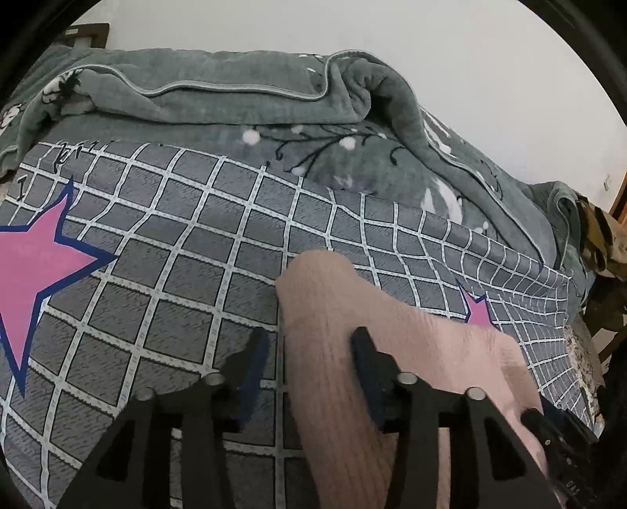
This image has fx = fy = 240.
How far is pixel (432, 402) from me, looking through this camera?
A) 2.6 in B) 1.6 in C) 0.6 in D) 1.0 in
A
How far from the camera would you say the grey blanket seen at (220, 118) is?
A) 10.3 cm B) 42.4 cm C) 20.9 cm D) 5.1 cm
C
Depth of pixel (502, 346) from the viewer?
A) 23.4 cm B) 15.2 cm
B
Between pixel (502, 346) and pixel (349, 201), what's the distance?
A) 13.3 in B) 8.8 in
B
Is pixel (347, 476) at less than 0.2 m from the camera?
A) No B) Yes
B
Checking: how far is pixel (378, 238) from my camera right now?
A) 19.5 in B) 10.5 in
B
